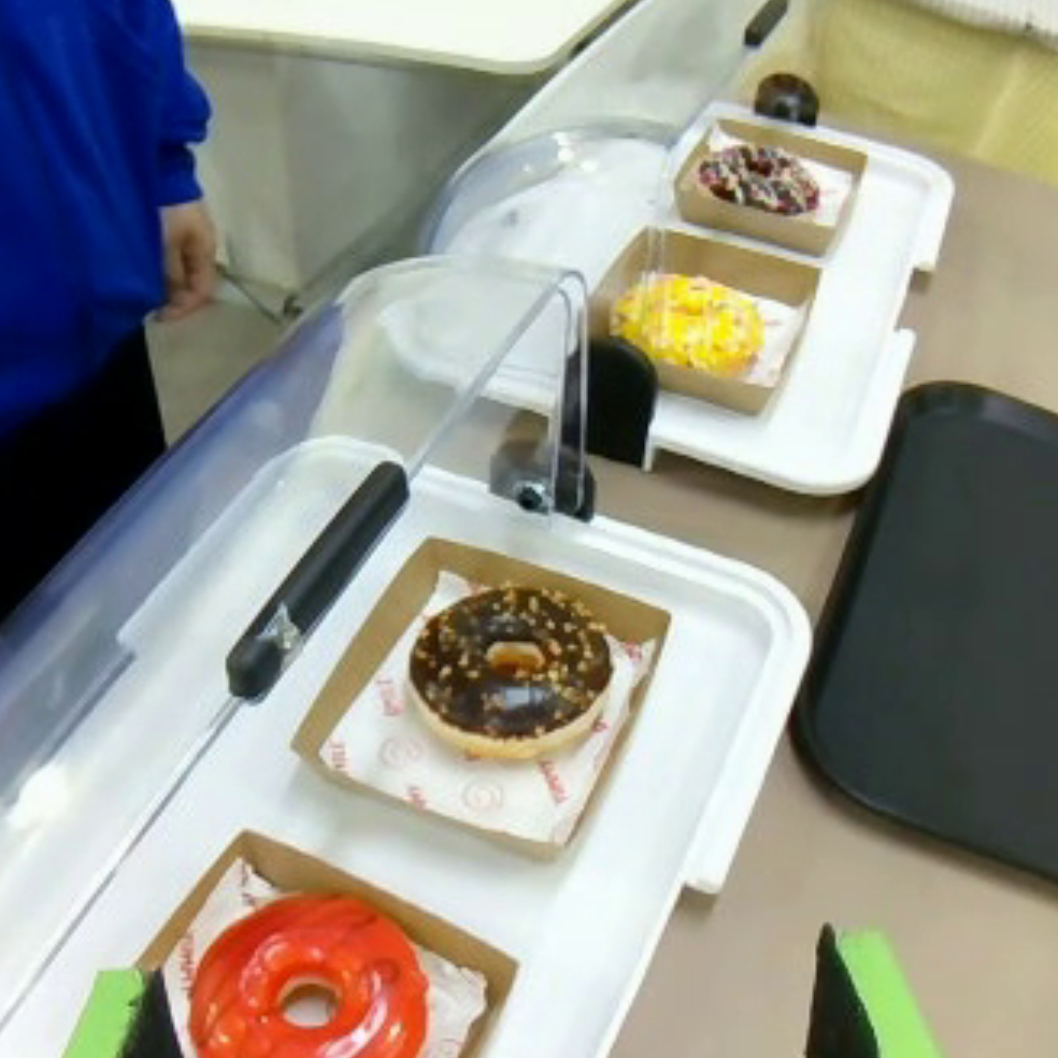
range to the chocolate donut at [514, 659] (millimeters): 536
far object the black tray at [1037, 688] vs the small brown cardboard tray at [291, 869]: black tray
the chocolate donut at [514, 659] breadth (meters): 0.09
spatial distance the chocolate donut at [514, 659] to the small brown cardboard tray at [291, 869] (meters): 0.14
